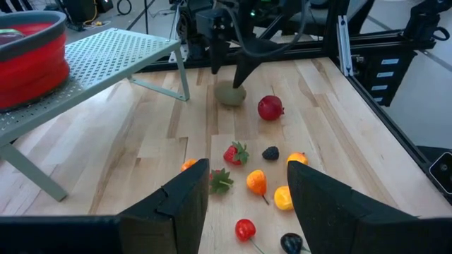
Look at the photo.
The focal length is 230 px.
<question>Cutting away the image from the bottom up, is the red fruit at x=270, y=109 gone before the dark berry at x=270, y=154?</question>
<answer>no</answer>
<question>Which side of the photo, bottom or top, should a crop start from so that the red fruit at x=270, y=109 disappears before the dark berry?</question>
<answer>top</answer>
